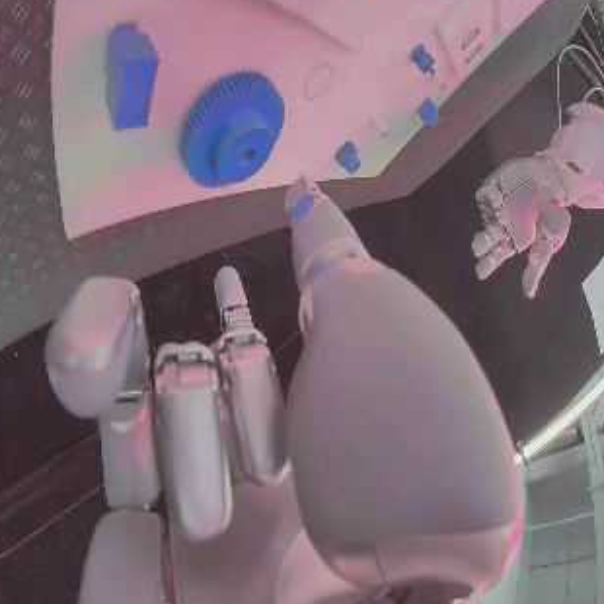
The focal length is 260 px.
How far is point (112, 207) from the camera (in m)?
0.116
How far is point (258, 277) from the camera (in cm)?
81.1
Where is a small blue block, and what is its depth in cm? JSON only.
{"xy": [133, 61], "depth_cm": 5.1}
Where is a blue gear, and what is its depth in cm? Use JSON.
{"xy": [230, 131], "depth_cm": 11.1}
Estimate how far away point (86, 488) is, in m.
0.449
